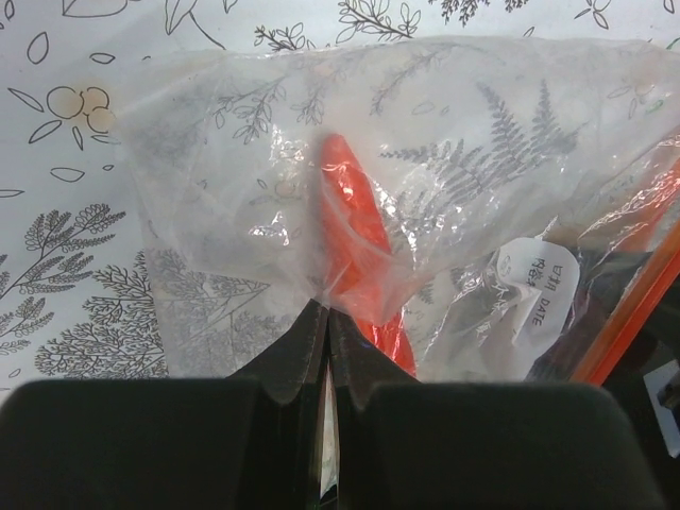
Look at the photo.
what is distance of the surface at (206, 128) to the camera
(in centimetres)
~13.4 centimetres

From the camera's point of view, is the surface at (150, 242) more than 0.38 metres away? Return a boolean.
false

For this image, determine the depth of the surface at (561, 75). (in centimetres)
~16.1 centimetres

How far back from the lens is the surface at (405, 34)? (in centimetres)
~13.4 centimetres

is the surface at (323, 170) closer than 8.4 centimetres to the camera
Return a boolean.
false

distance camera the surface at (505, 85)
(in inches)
~6.1 inches

